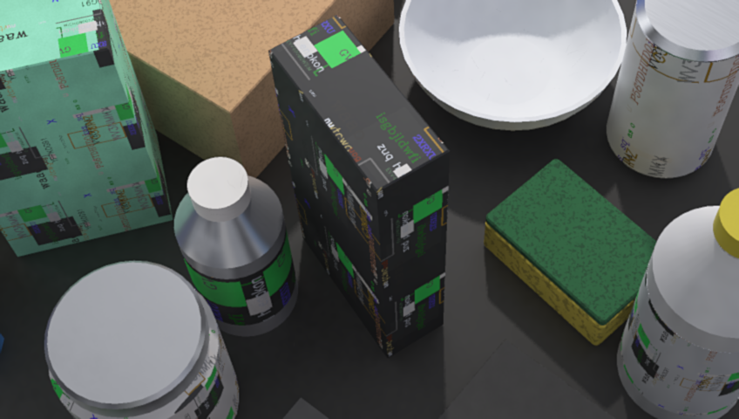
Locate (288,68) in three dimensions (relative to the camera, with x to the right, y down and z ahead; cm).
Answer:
(-3.7, -6.5, 52.0)

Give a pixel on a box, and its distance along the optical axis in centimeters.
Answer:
[365,182], 49.2 centimeters

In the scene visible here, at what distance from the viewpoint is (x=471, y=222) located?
68.2cm

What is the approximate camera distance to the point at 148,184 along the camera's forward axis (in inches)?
25.70

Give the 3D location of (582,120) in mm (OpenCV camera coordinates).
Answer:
(135, -56, 717)

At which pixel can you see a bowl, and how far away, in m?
(512, 57), 0.739 m

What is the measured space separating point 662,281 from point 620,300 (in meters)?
0.090

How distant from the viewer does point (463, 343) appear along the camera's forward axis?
2.106 feet

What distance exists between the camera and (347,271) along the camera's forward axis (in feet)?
2.022

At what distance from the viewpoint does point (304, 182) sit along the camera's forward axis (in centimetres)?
59.9

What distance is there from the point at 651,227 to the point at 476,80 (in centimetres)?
14.7

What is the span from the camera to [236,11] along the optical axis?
67.1 centimetres

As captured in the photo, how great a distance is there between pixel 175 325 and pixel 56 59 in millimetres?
140

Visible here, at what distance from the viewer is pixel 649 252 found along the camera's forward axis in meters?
0.629

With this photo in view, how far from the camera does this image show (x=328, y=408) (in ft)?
2.052

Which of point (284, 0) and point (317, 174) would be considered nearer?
point (317, 174)

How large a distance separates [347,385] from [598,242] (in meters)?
0.161

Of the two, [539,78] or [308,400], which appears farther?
[539,78]

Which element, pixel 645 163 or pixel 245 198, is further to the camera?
pixel 645 163
